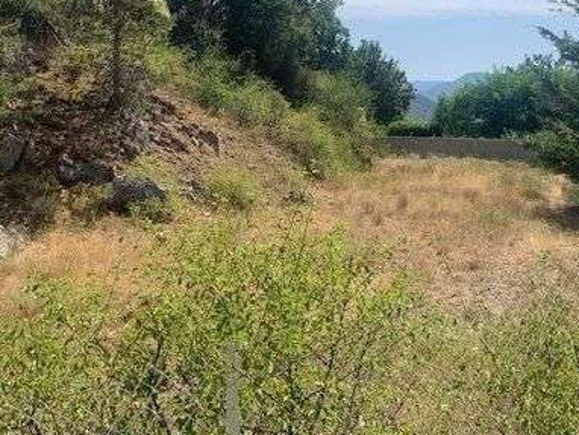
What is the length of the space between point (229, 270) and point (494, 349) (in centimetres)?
179

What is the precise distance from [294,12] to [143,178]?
10684mm

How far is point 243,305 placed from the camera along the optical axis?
252 centimetres

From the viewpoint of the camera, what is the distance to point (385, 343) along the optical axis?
2745 millimetres

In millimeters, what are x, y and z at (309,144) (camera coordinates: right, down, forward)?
(420, -1528, 16100)

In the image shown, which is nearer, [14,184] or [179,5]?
[14,184]

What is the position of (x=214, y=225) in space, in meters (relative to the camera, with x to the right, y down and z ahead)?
(-0.30, 0.03, 3.03)

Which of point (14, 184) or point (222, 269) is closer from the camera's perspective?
point (222, 269)

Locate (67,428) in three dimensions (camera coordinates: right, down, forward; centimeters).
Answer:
(-75, 71, 255)

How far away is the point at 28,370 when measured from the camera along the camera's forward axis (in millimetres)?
2451

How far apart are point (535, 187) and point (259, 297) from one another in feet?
48.5

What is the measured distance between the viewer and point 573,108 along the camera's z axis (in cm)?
1487

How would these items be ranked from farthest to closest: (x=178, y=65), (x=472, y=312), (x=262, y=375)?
(x=178, y=65)
(x=472, y=312)
(x=262, y=375)

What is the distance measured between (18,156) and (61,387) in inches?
369

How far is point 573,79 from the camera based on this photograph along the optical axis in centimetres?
1572

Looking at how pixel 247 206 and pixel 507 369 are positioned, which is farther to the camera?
pixel 247 206

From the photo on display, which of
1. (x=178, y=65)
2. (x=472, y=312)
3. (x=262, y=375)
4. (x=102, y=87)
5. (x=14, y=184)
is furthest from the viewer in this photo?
(x=178, y=65)

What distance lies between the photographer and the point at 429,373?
3356 mm

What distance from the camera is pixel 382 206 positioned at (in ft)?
40.9

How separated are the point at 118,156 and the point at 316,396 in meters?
9.75

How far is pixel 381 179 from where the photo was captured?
15970 millimetres

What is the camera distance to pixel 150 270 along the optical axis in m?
2.82

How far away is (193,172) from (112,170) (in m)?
1.52
